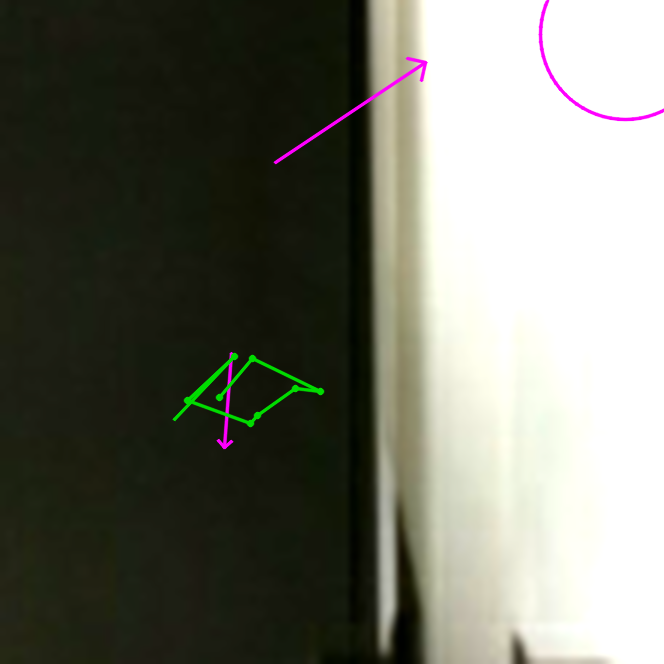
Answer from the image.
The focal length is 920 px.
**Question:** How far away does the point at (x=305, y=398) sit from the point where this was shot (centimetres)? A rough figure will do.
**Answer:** 13

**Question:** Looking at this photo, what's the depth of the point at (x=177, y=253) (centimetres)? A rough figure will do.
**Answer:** 13

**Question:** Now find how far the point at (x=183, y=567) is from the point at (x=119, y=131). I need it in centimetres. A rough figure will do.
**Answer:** 4

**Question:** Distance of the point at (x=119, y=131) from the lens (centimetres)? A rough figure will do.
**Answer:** 13

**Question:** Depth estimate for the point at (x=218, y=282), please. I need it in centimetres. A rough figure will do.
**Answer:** 13

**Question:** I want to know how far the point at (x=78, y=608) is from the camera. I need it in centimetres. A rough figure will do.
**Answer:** 14

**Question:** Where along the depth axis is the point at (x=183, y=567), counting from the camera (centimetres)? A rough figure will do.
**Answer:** 13

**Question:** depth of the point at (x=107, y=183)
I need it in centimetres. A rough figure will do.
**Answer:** 13

